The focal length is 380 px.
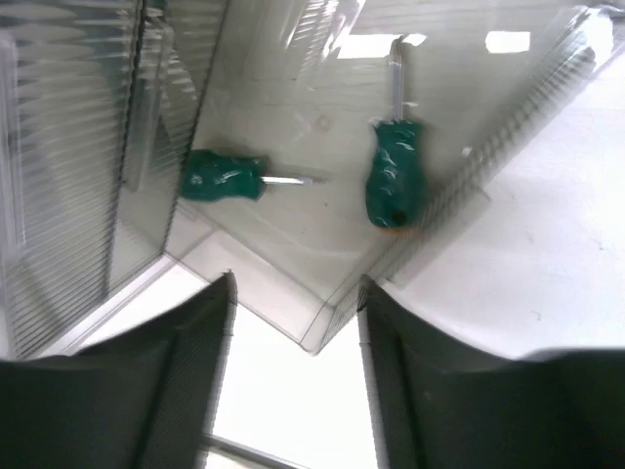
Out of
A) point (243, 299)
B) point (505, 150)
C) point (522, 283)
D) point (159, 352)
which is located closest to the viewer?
point (159, 352)

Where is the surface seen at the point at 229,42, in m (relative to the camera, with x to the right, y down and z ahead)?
(-0.050, -0.117, 0.224)

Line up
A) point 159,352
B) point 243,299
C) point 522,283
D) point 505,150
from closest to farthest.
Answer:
point 159,352, point 505,150, point 522,283, point 243,299

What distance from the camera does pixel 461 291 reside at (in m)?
0.250

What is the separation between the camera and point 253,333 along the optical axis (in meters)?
0.343

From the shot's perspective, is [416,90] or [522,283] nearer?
[416,90]

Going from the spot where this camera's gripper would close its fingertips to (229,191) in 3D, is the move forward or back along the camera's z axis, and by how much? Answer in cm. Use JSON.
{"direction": "forward", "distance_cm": 9.7}

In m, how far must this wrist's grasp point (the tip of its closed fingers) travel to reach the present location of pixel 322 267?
0.131

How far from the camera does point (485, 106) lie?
0.194 meters

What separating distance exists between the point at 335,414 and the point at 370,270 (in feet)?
0.563

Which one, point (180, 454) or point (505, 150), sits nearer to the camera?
point (180, 454)

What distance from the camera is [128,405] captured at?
6.6cm

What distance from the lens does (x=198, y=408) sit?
0.107 metres

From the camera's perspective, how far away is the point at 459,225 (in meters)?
0.229

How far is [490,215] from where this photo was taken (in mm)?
219

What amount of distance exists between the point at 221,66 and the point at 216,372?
0.610 ft

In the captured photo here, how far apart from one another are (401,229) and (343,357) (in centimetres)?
14.1

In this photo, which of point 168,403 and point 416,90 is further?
point 416,90

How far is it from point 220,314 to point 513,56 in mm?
177

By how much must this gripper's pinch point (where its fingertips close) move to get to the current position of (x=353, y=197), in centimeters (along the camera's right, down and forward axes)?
(3.2, -4.4, 9.5)

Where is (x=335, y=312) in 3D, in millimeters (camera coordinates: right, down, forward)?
(18, 56, 297)

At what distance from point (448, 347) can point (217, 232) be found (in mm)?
245

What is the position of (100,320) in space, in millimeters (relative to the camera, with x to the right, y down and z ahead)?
(-239, 90, 426)

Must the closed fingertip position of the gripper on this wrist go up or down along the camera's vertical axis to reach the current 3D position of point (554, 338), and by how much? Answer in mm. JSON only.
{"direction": "down", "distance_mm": 46}

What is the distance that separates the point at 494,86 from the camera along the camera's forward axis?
0.618ft

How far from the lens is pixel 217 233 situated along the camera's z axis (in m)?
0.300

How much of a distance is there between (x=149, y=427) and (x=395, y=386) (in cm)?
5.4
